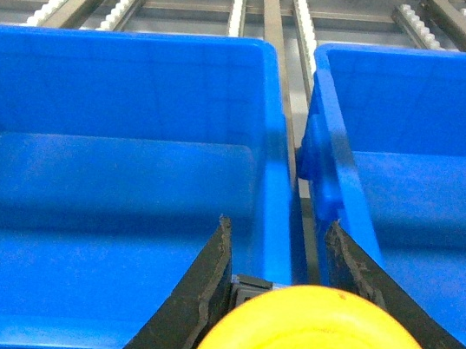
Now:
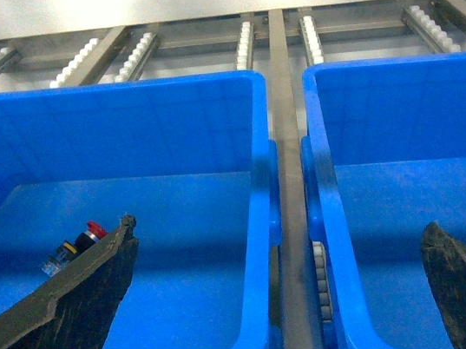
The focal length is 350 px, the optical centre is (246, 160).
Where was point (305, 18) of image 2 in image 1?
out of view
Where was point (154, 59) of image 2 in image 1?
[138, 18]
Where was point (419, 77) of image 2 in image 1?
[425, 71]
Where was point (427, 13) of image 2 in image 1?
[417, 14]
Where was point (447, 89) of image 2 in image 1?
[447, 87]
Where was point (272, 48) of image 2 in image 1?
[267, 24]
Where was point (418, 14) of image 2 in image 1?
[409, 13]
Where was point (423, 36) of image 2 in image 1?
[411, 36]
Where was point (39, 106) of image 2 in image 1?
[19, 45]
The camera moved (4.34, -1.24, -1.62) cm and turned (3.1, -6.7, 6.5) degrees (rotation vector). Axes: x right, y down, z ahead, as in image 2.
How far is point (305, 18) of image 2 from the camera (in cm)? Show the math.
In image 1: out of view, so can't triangulate
Depth ≈ 93.1 cm
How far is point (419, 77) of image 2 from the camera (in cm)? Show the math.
In image 1: (425, 71)
Lens distortion: small
Without the rotation = (425, 71) rotated by (-3.1, 6.7, -6.5) degrees = (466, 62)
Disparity in x = 466 - 419 = 47 px
Pixels from centre = 466 - 246 = 220 px
Depth = (focal length × move right - pixels from centre × move ahead) / disparity = (350 × 4.34 - 220 × (-1.62)) / 47 = (1519 - (-356.4)) / 47 = 1875.4 / 47 = 39.9 cm
